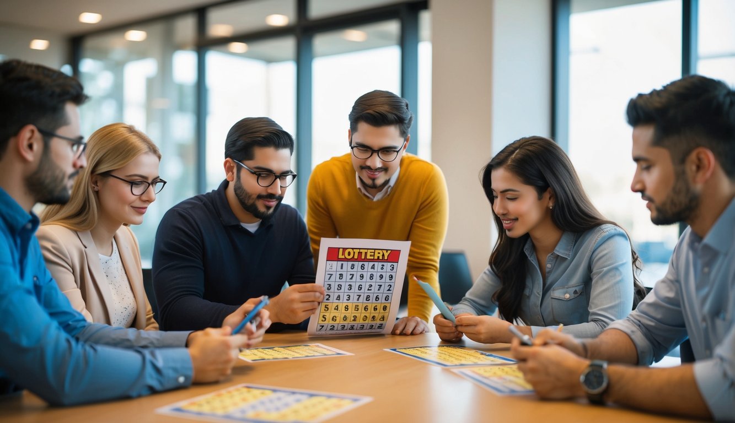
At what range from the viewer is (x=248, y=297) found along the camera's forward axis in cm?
240

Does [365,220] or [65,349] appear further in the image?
[365,220]

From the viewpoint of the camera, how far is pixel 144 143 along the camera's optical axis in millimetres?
2273

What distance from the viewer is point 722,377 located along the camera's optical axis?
126 cm

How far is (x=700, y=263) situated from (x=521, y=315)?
86cm

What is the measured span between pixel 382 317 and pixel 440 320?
207 millimetres

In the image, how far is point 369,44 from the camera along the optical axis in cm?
536

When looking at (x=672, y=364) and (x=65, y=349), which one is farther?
(x=672, y=364)

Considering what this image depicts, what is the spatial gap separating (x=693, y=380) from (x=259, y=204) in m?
1.50

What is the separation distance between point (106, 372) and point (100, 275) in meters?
0.89

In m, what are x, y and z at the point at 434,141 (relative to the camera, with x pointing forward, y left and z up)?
(4.57, -0.47, 0.49)

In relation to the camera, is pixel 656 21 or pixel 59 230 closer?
pixel 59 230

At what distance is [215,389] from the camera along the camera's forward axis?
4.83 feet

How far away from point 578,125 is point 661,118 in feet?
10.5

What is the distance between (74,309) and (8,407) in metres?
0.43

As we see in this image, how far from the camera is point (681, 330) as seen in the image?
5.74 feet

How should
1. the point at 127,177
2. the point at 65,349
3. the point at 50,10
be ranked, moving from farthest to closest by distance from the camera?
the point at 50,10 → the point at 127,177 → the point at 65,349

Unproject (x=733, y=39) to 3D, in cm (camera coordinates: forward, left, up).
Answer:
(388, -217, 102)

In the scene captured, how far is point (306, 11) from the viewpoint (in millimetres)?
5680

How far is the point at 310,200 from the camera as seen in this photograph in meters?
2.79

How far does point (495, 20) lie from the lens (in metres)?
4.22

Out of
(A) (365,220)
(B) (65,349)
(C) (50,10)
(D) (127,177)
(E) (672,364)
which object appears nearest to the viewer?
(B) (65,349)

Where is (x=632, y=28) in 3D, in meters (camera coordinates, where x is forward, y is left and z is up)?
(4.32, -1.75, 1.21)
